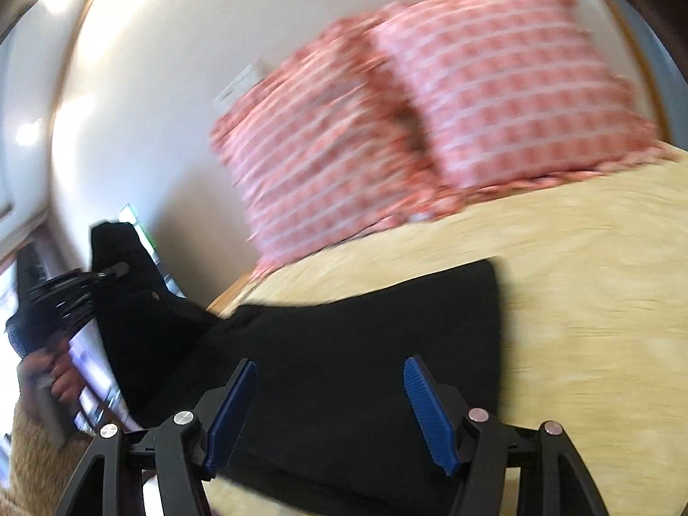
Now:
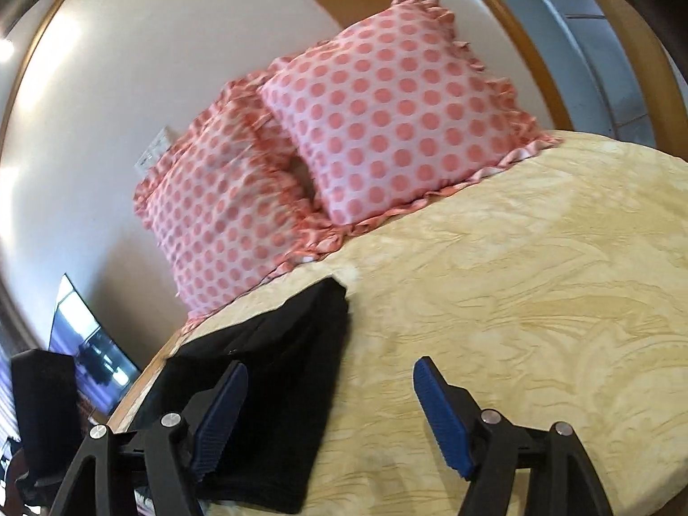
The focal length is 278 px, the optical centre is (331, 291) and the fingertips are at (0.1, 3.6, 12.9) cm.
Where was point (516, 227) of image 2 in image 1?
[665, 233]
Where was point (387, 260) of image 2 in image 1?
[531, 234]
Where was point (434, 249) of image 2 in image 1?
[585, 234]
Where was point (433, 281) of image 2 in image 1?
[597, 271]
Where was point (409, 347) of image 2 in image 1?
[589, 342]
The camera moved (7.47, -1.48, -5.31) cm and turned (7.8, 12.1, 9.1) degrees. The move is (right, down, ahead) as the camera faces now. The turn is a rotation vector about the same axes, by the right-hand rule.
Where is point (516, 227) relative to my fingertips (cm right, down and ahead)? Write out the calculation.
Match in image 1: (665, 233)
Lens distortion: too large to triangulate
Estimated depth ~ 20.8 cm
Right of the camera ~ 17.0 cm
Down from the camera ~ -6.0 cm
From the fingertips = (right, down, depth) - fingertips = (17.0, -6.0, 20.8) - (0.1, 3.6, 12.9) = (16.9, -9.6, 7.9) cm
Between the fingers? no
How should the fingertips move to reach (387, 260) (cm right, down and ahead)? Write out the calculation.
Match in image 1: (531, 234)
Lens distortion: too large to triangulate
Estimated depth ~ 31.4 cm
Right of the camera = (x - centre x) * depth / focal length = (387 - 331) * 31.4 / 278 = 6.3 cm
Down from the camera = (y - centre y) * depth / focal length = (260 - 291) * 31.4 / 278 = -3.5 cm
From the fingertips = (right, down, depth) - fingertips = (6.3, -3.5, 31.4) - (0.1, 3.6, 12.9) = (6.2, -7.1, 18.5) cm
Between the fingers? no
